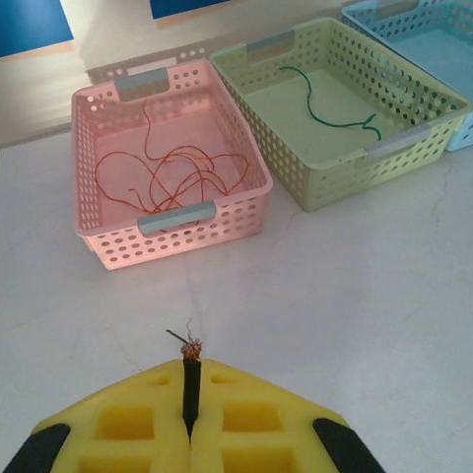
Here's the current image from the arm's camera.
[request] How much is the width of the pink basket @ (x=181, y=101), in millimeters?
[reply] around 211 millimeters
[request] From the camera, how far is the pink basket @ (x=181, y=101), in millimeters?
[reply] around 602 millimeters
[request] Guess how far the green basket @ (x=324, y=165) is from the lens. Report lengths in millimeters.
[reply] around 400 millimeters
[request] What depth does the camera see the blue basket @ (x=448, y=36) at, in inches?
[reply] around 25.3 inches
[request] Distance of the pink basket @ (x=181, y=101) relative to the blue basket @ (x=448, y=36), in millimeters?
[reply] around 467 millimeters
